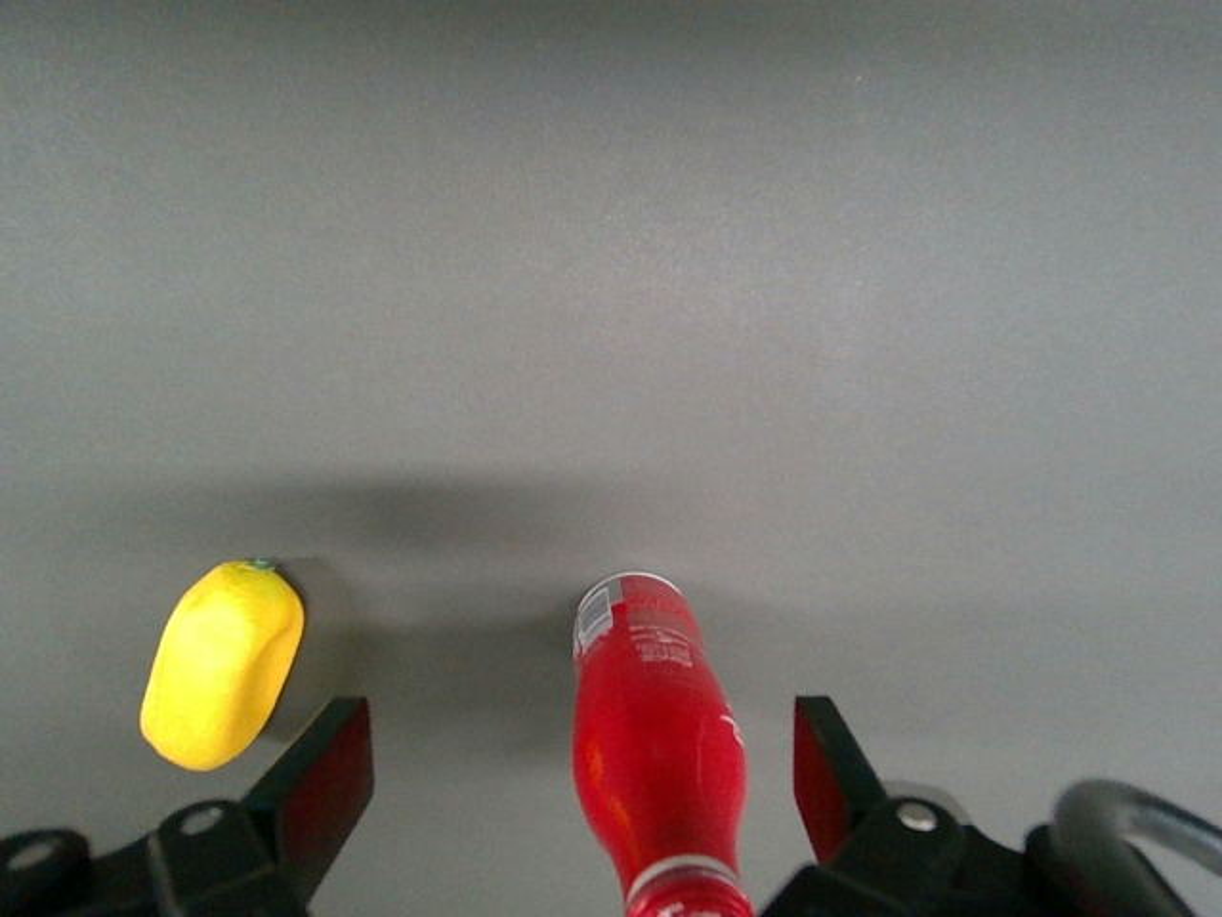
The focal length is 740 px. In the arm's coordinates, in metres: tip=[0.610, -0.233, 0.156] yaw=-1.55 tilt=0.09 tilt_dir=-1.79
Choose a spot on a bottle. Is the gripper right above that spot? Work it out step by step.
Bottle: at (659, 759)
Going straight down, the gripper lands at: (567, 532)
Error right in the picture ≈ 0.021 m
Error up in the picture ≈ -0.028 m
Picture right, in the arm's axes = (cos(yaw), sin(yaw)) = (cos(-1.55), sin(-1.55)) = (0.021, -1.000)
Picture up, in the arm's axes = (-sin(yaw), cos(yaw)) = (1.000, 0.021)
Move = error right × picture right + error up × picture up = 0.021 × (0.021, -1.000) + (-0.028) × (1.000, 0.021) = (-0.028, -0.022) m
Goal = tip + move = (0.610, -0.233) + (-0.028, -0.022) = (0.582, -0.255) m
Length of the move = √((-0.028)² + (-0.022)²) = 0.036 m
Lined up (within 0.02 m)? 0.036 ≥ 0.02, so no
